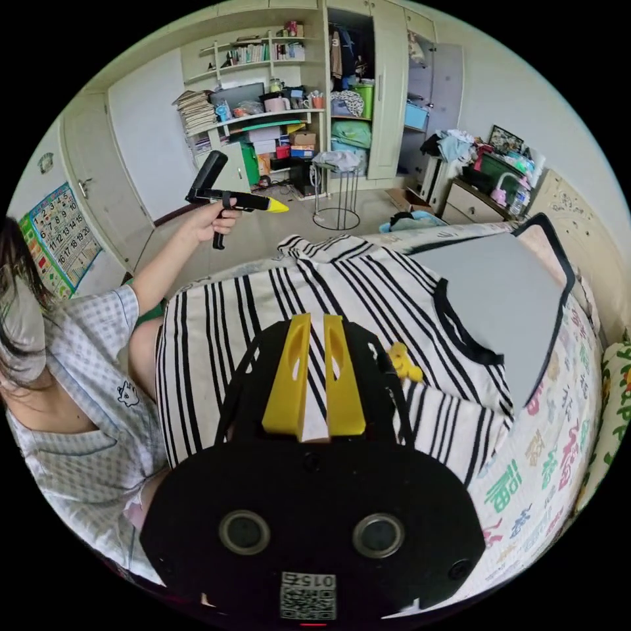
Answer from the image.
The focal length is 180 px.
Checking: how far is the spot at pixel column 240, row 329 from my camera right now?
Answer:
334 mm.
Checking: how far is the spot at pixel column 430, row 217 from my camera right now?
Answer:
948 mm.
Checking: how far is the spot at pixel column 216, row 223 from my camera right now?
Answer:
296 mm.
